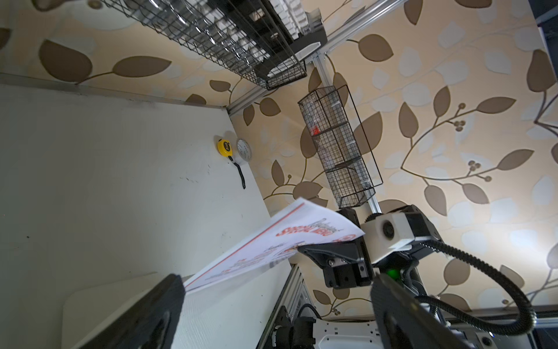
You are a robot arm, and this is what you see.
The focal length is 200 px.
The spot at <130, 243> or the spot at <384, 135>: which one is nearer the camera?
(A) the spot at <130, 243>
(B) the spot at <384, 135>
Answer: A
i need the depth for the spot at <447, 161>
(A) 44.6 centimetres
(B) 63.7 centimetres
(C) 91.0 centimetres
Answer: B
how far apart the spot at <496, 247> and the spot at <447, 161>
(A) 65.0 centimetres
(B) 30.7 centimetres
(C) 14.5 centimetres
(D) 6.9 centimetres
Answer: B
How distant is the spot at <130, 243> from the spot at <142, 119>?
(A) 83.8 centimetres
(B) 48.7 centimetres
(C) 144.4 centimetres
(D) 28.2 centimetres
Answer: D
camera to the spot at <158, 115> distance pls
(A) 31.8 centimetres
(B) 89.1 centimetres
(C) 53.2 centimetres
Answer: C
